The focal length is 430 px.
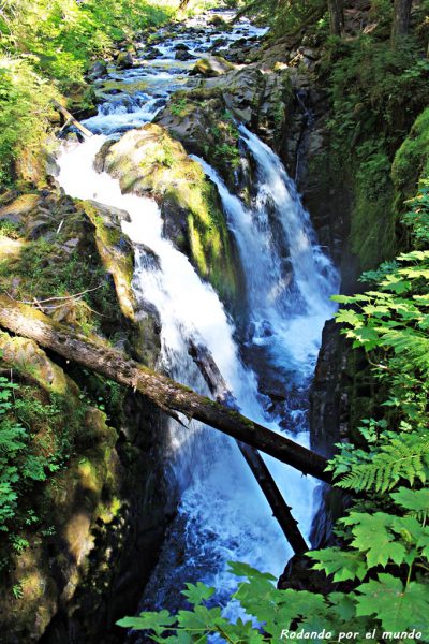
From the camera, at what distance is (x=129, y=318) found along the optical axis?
6395mm

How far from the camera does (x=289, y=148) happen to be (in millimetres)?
14070

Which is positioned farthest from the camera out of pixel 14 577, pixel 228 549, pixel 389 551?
pixel 228 549

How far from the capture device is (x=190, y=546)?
20.2ft

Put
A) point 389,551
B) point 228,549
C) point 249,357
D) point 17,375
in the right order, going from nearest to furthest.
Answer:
point 389,551 < point 17,375 < point 228,549 < point 249,357

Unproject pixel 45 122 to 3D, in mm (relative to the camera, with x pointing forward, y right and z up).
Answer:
(10172, -3969, 4674)

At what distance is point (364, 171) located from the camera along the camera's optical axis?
11430 millimetres

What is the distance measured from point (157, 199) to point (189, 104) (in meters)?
4.47

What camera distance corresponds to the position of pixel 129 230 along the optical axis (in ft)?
28.1

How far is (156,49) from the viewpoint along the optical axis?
23.0 meters

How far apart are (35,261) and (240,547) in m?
4.83

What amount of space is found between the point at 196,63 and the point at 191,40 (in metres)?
9.88

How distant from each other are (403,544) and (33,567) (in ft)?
10.7

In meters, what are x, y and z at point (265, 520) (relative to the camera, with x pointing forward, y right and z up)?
(6.57, 0.77, -3.00)

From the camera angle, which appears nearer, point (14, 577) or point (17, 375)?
point (14, 577)

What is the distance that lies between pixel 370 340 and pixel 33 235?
16.2ft

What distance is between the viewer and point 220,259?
33.9 ft

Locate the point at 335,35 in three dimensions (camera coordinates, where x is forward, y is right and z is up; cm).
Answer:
(1399, 390, 924)

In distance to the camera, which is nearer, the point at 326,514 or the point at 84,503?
the point at 84,503

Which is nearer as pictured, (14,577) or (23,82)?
(14,577)

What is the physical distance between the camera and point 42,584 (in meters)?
3.72

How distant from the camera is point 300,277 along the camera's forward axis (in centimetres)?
1252

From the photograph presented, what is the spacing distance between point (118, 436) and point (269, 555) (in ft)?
9.19
